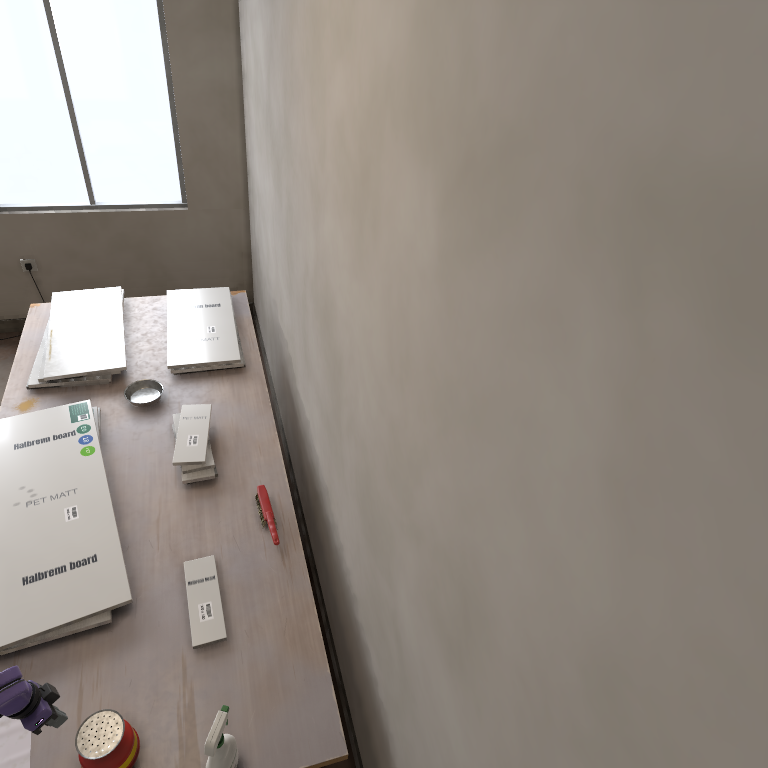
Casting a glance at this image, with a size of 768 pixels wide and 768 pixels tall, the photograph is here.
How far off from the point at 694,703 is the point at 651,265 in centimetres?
38.0

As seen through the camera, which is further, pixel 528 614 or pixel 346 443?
pixel 346 443

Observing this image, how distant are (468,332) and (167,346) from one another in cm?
222.6

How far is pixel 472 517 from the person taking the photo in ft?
2.96

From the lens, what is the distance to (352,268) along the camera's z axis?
1445 mm

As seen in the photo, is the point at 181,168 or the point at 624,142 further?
the point at 181,168

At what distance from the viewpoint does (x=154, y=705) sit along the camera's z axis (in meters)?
1.59

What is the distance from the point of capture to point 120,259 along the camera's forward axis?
153.45 inches

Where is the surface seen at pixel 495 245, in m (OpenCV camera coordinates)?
(0.144, -0.179, 0.738)

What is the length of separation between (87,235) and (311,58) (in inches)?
107.50

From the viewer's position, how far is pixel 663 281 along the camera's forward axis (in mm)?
476

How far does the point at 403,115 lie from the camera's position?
99.5 cm

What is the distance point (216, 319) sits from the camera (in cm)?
295.3

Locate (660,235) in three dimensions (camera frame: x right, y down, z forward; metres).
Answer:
(0.229, -0.123, 0.474)

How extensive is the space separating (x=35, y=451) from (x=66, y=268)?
6.941 ft

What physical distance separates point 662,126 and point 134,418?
2.37 meters

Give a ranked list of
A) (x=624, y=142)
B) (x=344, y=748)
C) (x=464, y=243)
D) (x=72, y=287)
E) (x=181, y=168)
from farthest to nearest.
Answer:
(x=72, y=287) > (x=181, y=168) > (x=344, y=748) > (x=464, y=243) > (x=624, y=142)

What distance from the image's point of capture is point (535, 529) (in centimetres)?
72.1

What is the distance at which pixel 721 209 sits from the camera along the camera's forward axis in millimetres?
417

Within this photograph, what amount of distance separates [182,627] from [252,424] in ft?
2.99

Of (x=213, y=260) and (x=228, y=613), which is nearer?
(x=228, y=613)

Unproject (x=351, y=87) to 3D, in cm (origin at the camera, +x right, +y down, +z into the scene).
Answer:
(-7.2, -66.1, 127.7)

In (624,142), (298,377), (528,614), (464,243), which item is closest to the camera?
(624,142)
